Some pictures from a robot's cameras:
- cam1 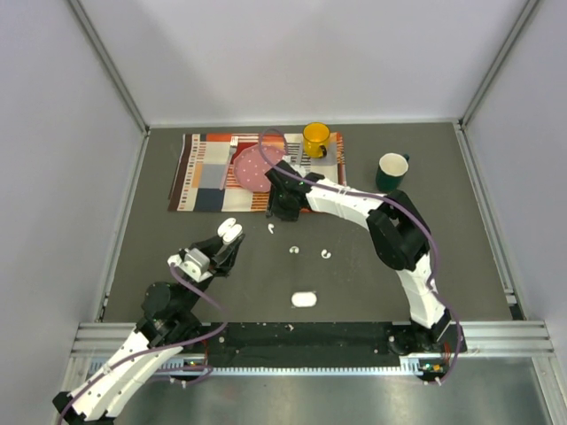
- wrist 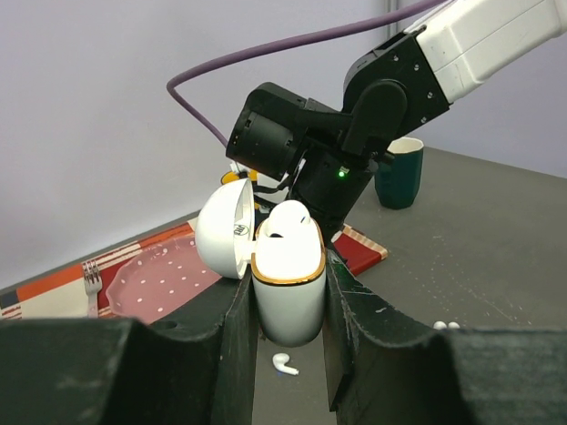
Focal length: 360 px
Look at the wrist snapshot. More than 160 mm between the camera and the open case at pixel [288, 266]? No
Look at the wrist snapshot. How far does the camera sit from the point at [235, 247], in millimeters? 104 mm
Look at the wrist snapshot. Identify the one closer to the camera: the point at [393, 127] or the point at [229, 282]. The point at [229, 282]
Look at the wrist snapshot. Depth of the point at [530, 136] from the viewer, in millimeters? 734 mm
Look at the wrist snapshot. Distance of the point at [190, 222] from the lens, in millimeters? 667 mm
